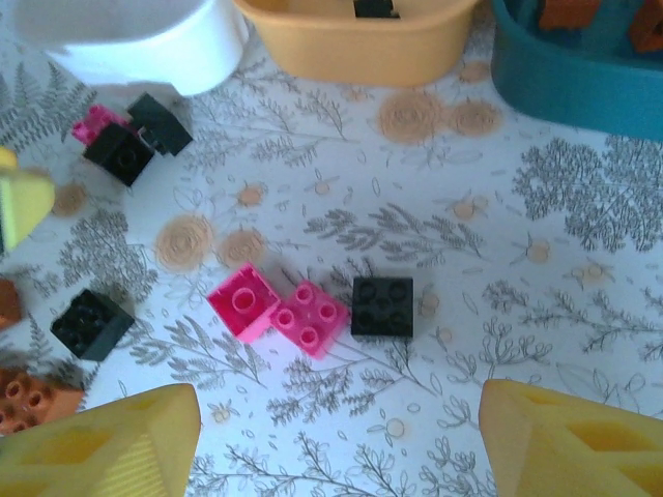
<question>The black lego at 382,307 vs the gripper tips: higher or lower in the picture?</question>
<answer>Higher.</answer>
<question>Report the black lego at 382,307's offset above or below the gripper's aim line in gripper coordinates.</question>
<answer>Down by 4.5cm.</answer>
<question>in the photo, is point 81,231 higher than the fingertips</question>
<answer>Yes.</answer>
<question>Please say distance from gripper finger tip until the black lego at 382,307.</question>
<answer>11.9cm.</answer>
